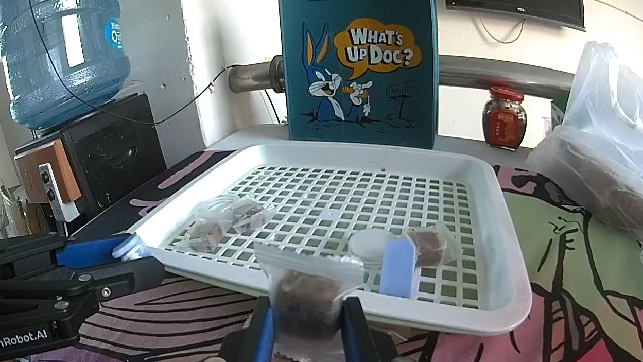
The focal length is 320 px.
Query: If this photo were flipped vertically, which side of the brown snack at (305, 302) would the red-lidded jar appear on, left or right?
Result: right
Query: Suppose the length of the red-lidded jar minus the length of the brown snack came out above zero. Must something have gone wrong?
Result: no
Query: Which would need the smaller protective sleeve, the brown snack or the red-lidded jar?
Result: the brown snack
Query: Counting pixel columns from the left edge, does the red-lidded jar sit in a higher-numbered column than the brown snack?
Result: yes
Query: After mirroring the image left-to-right, which would appear higher, the brown snack or the red-lidded jar?
Result: the red-lidded jar
Query: Pulled directly away from the camera, would the red-lidded jar lead the way ahead of the brown snack?
Result: yes
